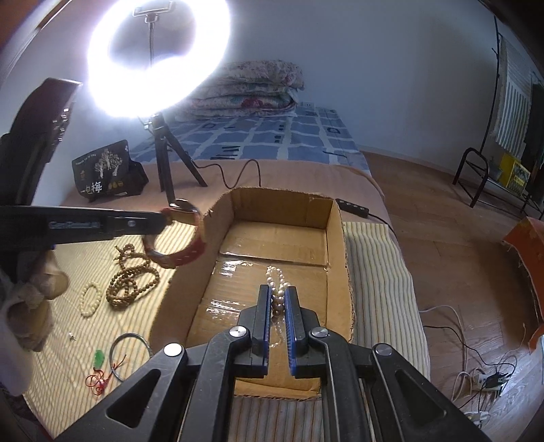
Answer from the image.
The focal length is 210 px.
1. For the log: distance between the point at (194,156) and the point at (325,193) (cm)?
43.9 cm
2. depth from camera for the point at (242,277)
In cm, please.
27.0 cm
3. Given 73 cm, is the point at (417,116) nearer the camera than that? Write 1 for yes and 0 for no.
0
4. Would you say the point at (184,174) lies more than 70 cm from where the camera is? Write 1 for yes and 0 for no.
0
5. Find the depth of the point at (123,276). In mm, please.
259 mm
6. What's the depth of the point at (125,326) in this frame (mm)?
210 mm
